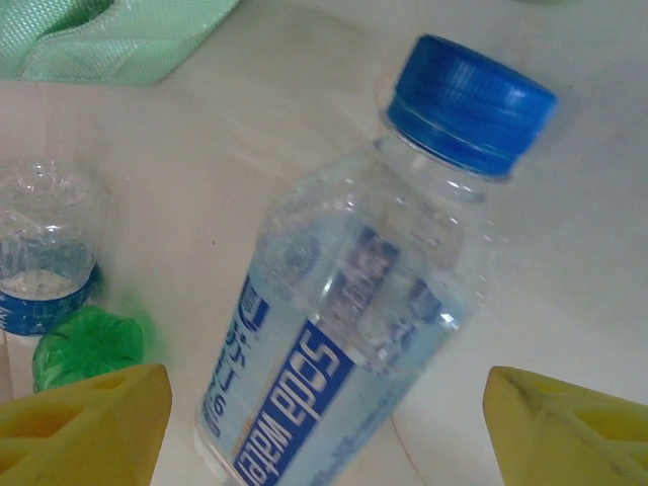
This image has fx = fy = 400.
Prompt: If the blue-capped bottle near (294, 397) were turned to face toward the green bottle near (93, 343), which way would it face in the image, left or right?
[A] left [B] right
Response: A

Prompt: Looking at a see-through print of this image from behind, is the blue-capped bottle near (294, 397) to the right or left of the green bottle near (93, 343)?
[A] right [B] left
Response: B

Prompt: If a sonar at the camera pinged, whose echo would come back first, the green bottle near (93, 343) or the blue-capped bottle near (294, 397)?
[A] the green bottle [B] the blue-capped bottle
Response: B

